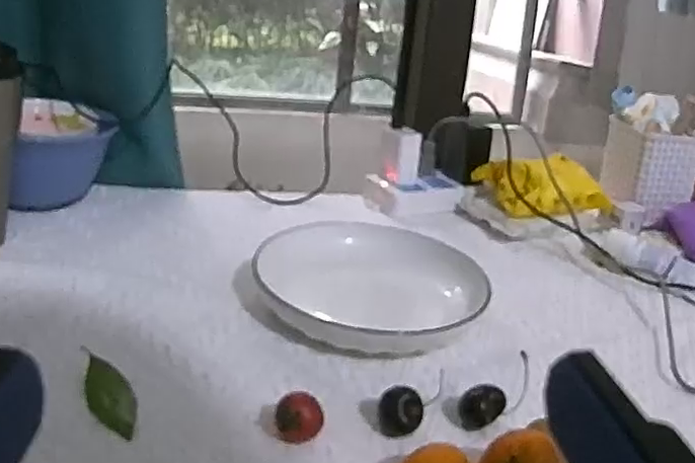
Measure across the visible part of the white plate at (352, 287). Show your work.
True size ~ 17.2 cm
Edges: (255, 280), (489, 298)
Size in pixels = sqrt((489 - 255)**2 + (298 - 280)**2) = 235 px
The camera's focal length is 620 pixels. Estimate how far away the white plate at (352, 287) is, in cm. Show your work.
Distance from the camera = focal length * true size / size in pixels = 620 * 17.2 / 235 = 45.4 cm
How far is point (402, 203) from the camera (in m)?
0.643
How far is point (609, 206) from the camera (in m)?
0.627
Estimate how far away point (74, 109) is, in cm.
61.6
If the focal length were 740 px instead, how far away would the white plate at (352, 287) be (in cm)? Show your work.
Distance from the camera = focal length * true size / size in pixels = 740 * 17.2 / 235 = 54.2 cm
